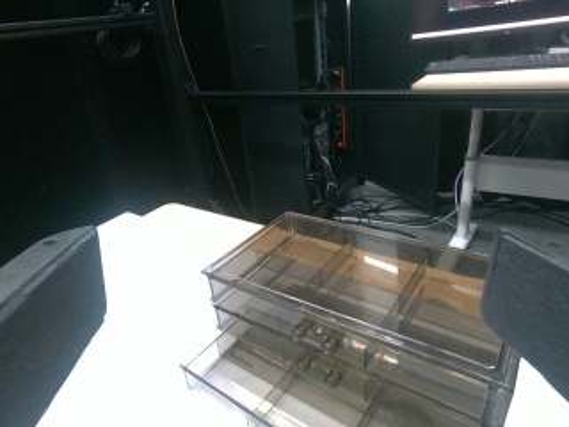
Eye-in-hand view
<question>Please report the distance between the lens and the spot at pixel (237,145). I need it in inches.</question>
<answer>70.3</answer>
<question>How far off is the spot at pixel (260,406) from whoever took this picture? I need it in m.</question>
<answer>0.324</answer>
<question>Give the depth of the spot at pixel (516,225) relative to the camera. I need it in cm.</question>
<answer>187.8</answer>
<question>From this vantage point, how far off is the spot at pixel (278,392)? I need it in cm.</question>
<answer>33.6</answer>
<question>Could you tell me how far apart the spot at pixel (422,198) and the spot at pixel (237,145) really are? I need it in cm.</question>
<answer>90.2</answer>
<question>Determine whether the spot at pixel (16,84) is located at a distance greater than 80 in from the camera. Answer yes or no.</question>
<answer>no</answer>
